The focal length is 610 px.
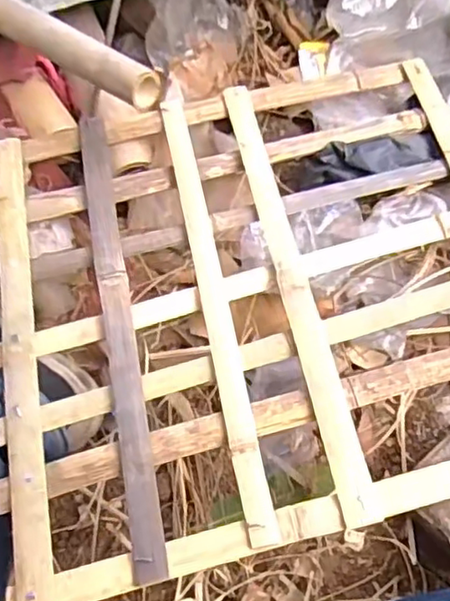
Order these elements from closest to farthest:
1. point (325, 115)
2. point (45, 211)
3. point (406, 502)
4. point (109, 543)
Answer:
point (406, 502) → point (109, 543) → point (45, 211) → point (325, 115)

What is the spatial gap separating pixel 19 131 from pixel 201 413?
1.315 feet

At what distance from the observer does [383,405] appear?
0.603 m

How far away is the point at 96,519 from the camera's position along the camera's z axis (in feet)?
1.971

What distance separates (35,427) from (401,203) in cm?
44.9

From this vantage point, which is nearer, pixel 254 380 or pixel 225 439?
pixel 225 439

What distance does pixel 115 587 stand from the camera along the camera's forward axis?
0.482 metres

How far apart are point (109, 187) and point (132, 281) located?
0.348 ft

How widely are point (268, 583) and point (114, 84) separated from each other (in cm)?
51.9

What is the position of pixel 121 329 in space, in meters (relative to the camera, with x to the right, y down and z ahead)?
(-0.097, 0.030, 0.596)

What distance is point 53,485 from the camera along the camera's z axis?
53.5cm

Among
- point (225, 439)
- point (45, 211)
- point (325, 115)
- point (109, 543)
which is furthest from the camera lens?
point (325, 115)

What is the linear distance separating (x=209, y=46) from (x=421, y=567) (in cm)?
68.8

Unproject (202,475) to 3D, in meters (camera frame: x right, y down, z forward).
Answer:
(-0.022, 0.177, 0.602)

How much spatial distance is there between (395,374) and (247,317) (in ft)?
0.560

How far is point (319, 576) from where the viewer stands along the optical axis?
0.536 metres

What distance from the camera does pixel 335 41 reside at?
2.738 feet

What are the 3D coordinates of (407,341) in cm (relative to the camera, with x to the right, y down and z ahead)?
(19.1, 4.4, 62.9)

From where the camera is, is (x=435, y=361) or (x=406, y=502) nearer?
(x=406, y=502)

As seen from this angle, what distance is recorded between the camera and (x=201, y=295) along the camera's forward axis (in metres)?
0.615

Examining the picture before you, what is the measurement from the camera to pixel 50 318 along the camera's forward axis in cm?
69.8

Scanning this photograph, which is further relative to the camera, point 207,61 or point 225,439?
point 207,61

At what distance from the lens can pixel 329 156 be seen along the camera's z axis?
2.360 ft
